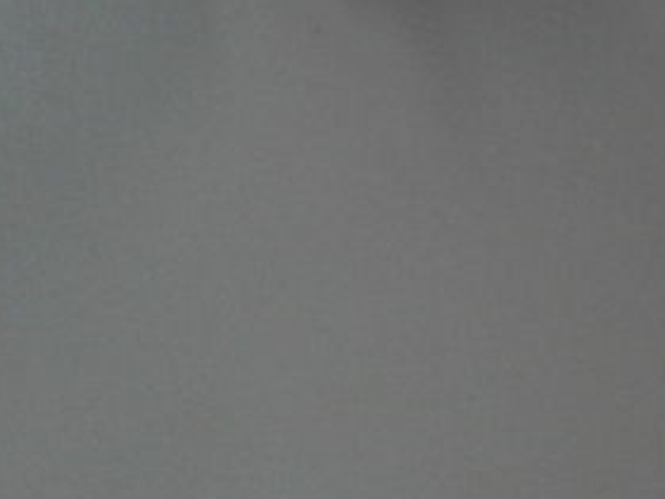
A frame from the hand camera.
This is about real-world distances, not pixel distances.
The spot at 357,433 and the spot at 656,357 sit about 4.5 inches from each other.
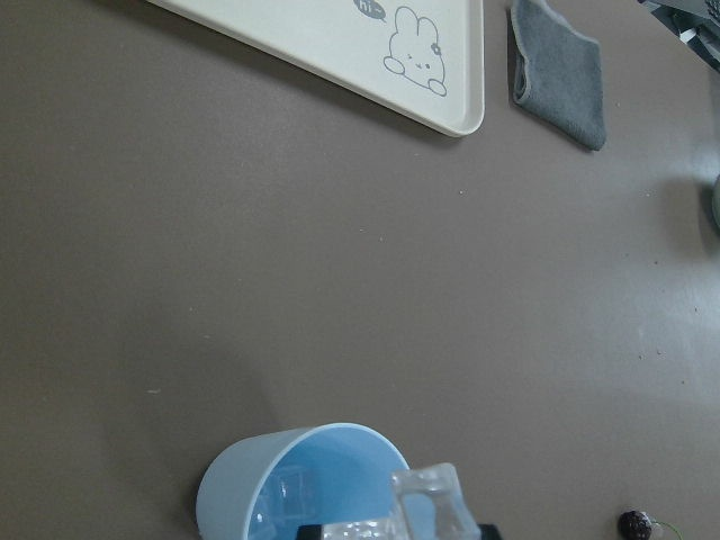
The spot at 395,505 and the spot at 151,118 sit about 8.6 inches from each other.
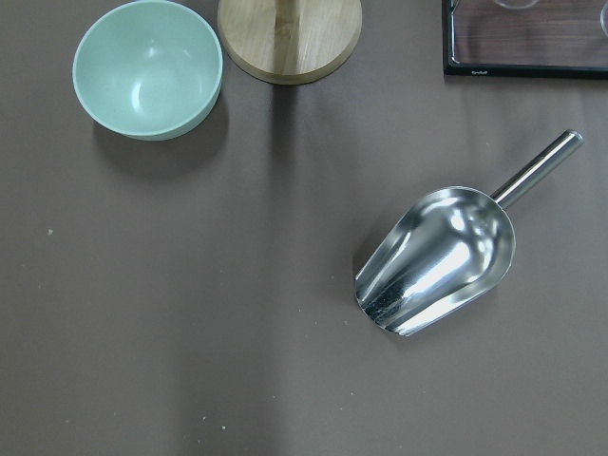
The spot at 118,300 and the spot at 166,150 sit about 6.0 inches from each other.
